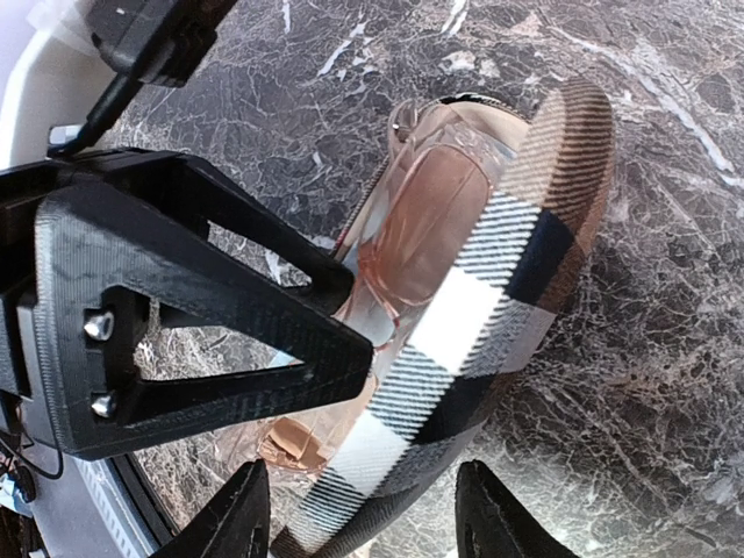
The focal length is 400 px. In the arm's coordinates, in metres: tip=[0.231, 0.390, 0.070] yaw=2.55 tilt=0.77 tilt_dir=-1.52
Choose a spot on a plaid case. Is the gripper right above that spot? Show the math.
Plaid case: pixel (489, 316)
Where the gripper would land: (362, 482)
Offset right in the picture ≈ 0.035 m
Offset up in the picture ≈ 0.041 m
Picture right, in the arm's axes = (cos(yaw), sin(yaw)) = (cos(2.55), sin(2.55)) = (-0.830, 0.558)
Picture up, in the arm's axes = (-sin(yaw), cos(yaw)) = (-0.558, -0.830)
Move = offset right × picture right + offset up × picture up = 0.035 × (-0.830, 0.558) + 0.041 × (-0.558, -0.830) = (-0.052, -0.014) m
Goal = tip + move = (0.231, 0.390) + (-0.052, -0.014) = (0.179, 0.376) m
Distance to move = √((-0.052)² + (-0.014)²) = 0.054 m
Lined up (within 0.02 m)? 0.054 ≥ 0.02, so no
